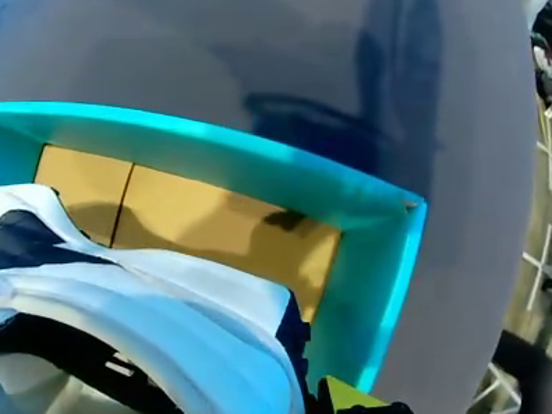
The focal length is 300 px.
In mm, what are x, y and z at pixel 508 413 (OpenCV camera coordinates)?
(1077, 888, 780)

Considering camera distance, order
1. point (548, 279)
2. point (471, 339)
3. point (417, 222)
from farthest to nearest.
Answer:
point (548, 279) > point (471, 339) > point (417, 222)

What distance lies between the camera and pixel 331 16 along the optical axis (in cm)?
29.7

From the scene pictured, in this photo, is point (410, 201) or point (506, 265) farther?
point (506, 265)

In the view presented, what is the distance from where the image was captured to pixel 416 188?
10.80 inches

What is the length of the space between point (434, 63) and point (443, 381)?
37.8 cm

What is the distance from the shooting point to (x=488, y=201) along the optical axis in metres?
0.275

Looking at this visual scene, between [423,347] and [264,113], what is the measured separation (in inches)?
11.43

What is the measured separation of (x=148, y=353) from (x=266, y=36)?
32.2cm

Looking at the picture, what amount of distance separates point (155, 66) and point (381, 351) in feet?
1.117

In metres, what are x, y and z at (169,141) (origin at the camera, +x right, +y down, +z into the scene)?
(-0.058, -0.038, 0.153)

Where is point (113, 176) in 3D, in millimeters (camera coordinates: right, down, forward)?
(-164, -38, 268)

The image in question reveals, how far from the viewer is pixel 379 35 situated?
11.61 inches

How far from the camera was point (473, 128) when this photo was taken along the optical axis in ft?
0.932

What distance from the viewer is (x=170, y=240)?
10.29 inches

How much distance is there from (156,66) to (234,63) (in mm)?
89

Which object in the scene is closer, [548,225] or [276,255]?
[276,255]

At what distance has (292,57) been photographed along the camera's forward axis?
0.288 m

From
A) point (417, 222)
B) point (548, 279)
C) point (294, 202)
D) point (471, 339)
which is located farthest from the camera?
point (548, 279)

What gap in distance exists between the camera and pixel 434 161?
27.8 cm

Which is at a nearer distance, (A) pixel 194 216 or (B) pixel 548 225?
(A) pixel 194 216

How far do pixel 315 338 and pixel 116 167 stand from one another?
0.830ft

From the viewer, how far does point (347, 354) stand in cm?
14.7
